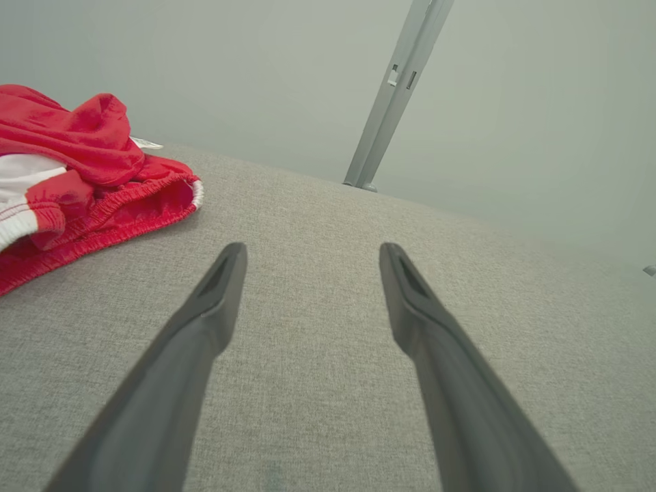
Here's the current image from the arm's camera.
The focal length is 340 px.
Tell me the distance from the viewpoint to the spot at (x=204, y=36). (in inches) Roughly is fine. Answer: Approximately 23 inches.
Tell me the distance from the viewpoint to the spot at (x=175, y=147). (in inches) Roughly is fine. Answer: Approximately 16 inches.
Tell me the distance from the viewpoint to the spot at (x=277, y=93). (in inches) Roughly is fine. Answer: Approximately 26 inches.
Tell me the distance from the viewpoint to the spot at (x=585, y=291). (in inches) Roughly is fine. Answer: Approximately 17 inches.
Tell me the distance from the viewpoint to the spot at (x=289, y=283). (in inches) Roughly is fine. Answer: Approximately 10 inches.
